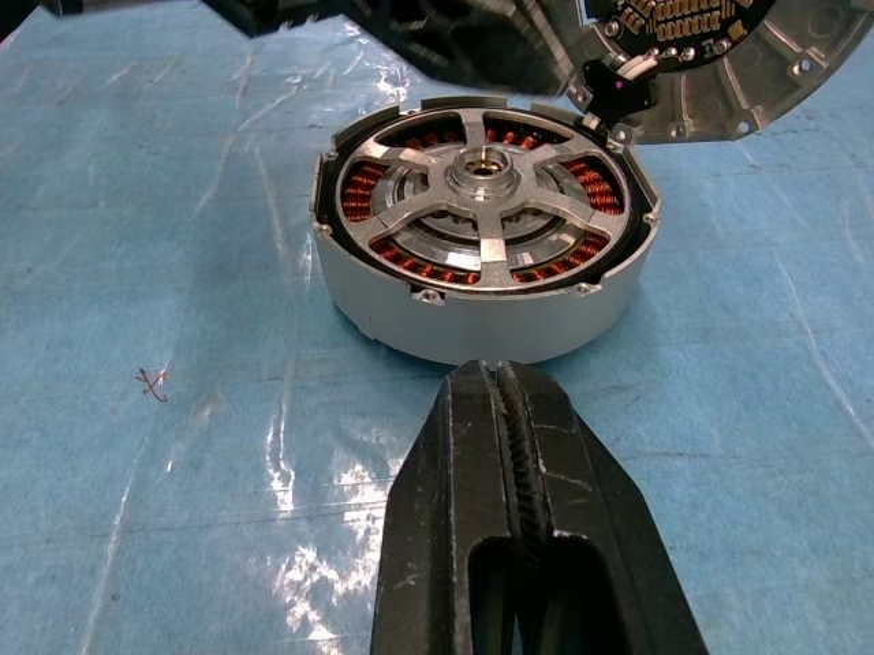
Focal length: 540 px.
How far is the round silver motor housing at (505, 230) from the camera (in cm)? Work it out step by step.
Real size ≈ 8.1 cm
Endpoints: (314, 230), (657, 230)
Size in the image = 657 - 314 = 343 px
Depth = focal length × real size / size in the image = 540 × 8.1 / 343 = 12.8 cm
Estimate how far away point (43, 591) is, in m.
0.104
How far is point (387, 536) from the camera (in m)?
0.062
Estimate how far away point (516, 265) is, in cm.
12.8
